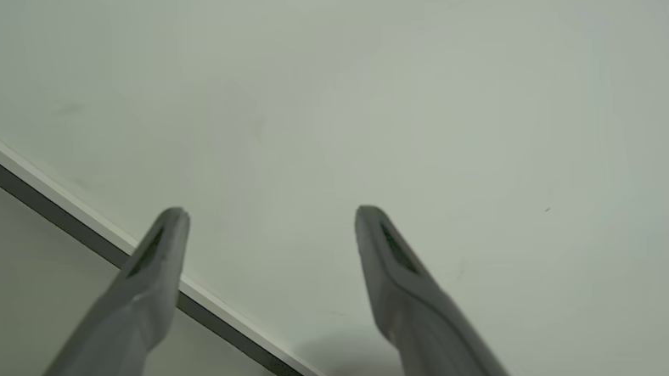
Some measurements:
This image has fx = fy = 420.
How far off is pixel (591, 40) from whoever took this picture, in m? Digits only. 0.566
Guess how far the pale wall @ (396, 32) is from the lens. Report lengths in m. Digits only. 0.532
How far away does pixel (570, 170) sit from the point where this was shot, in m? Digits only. 0.666
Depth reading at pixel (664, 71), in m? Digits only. 0.598
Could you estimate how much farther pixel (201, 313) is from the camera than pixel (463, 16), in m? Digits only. 0.220
